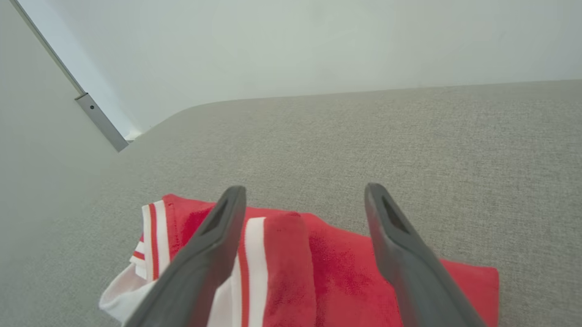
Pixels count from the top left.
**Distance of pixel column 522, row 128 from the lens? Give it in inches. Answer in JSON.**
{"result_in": 9.1}

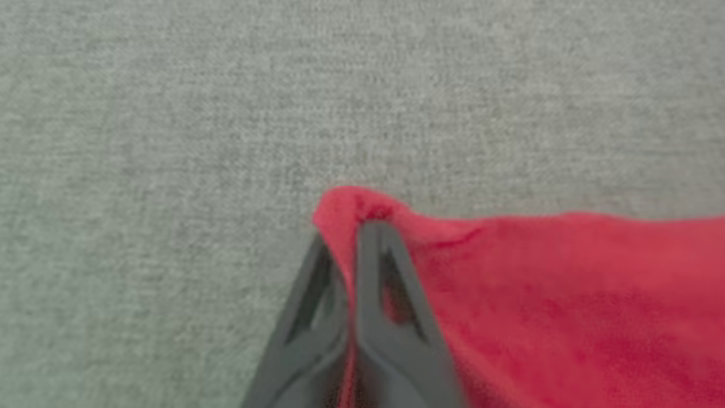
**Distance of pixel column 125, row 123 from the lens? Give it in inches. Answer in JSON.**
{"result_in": 4.8}

